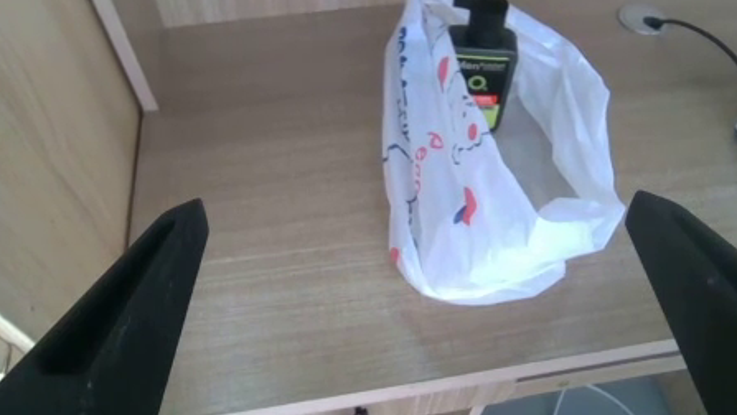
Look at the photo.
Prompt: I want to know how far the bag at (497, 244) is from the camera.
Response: about 0.325m

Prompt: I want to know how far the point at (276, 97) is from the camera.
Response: about 0.569m

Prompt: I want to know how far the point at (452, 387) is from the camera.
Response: about 0.402m

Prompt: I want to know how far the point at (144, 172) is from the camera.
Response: about 0.507m

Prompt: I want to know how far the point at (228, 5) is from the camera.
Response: about 0.633m

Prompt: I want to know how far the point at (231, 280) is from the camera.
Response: about 0.436m

